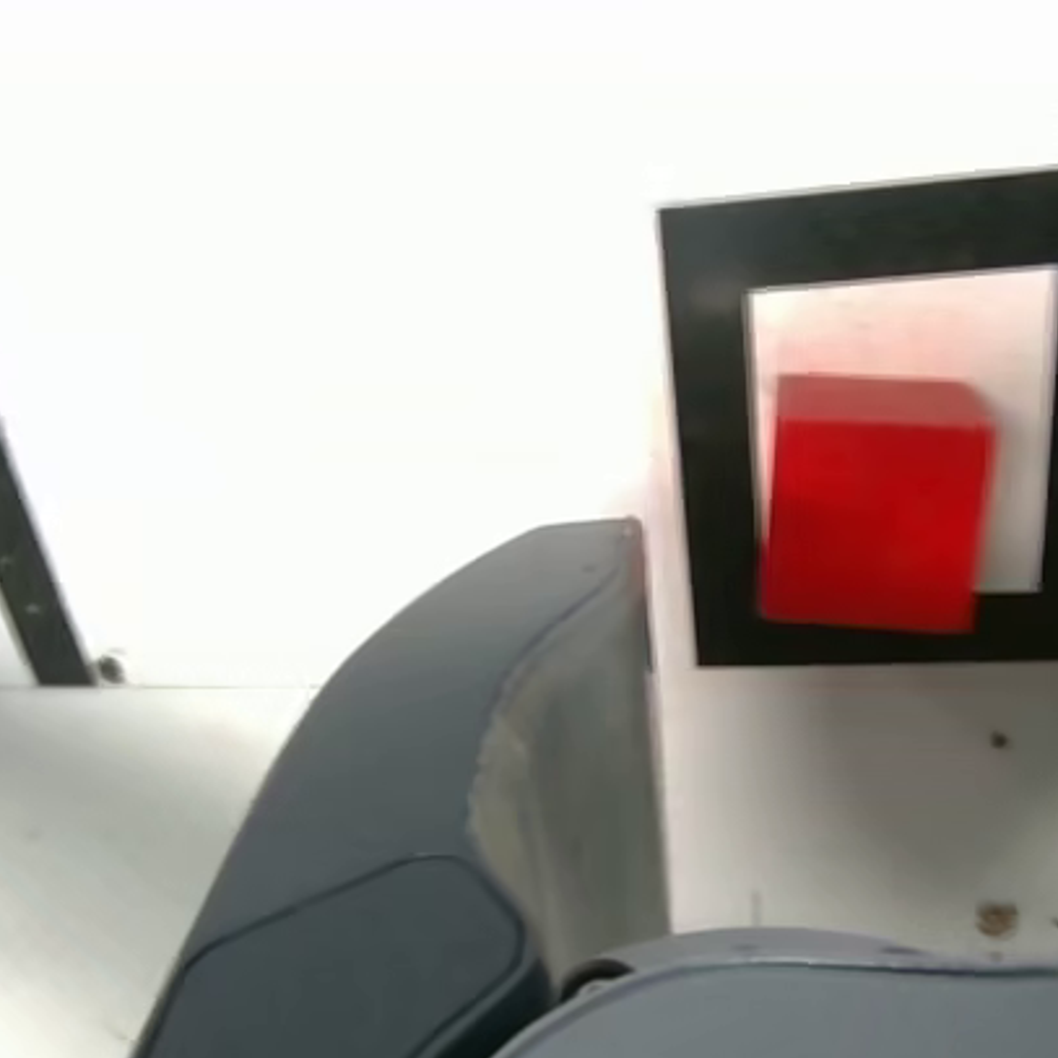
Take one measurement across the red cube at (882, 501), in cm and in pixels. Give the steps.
Actual span ≈ 3.8 cm
Endpoints: (772, 491), (985, 512)
Apparent span = √((985 − 772)² + (512 − 491)²) = 214 px
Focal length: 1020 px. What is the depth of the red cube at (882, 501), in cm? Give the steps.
Depth = focal length × actual span ÷ apparent span = 1020 × 3.8 ÷ 214 = 18.1 cm
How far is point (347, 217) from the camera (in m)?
0.218
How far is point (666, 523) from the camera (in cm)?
23.7
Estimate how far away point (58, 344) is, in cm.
24.1
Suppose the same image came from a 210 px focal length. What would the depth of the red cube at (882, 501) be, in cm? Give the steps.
Depth = focal length × actual span ÷ apparent span = 210 × 3.8 ÷ 214 = 3.7 cm
